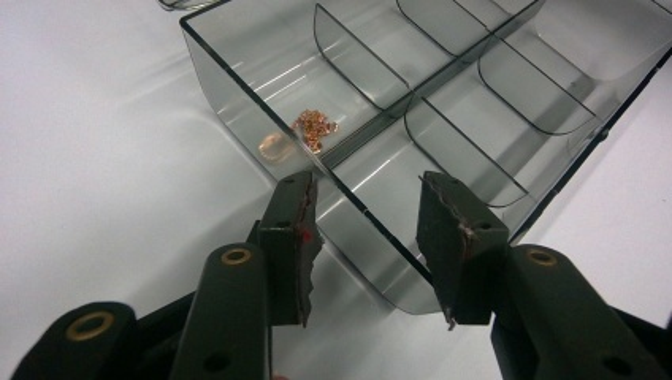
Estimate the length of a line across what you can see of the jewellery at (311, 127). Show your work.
Real size ≈ 1.4 cm
Endpoints: (299, 118), (323, 136)
Size in the image = √((323 - 299)² + (136 - 118)²) = 30 px
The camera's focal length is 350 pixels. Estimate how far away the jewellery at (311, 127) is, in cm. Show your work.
Distance from the camera = focal length · real size / size in the image = 350 · 1.4 / 30 = 16.3 cm
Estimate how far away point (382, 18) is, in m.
0.188
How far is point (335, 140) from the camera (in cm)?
15.2
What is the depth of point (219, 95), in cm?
12.7
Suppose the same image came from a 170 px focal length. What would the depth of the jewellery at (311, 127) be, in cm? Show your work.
Distance from the camera = focal length · real size / size in the image = 170 · 1.4 / 30 = 7.9 cm
